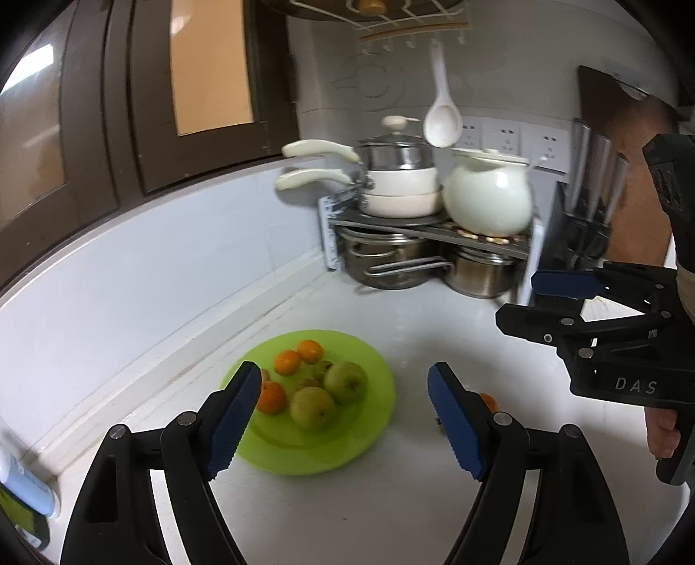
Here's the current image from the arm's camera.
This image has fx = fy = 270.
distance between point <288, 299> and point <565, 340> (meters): 0.477
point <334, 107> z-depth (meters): 0.459
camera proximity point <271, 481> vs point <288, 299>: point <271, 481>
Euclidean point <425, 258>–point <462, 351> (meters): 0.182
